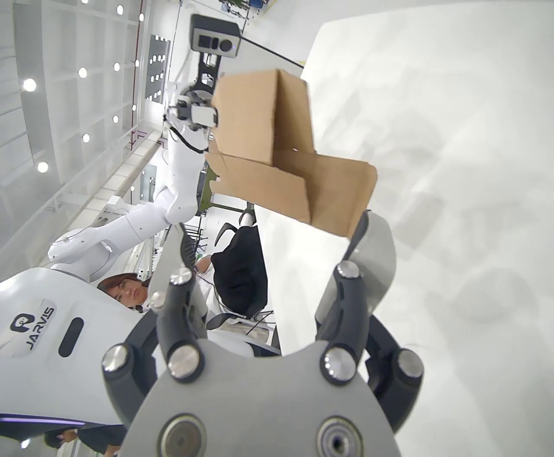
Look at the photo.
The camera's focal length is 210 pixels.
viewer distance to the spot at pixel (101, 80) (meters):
4.6
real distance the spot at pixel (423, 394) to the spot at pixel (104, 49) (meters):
7.2
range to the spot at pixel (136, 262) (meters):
5.2
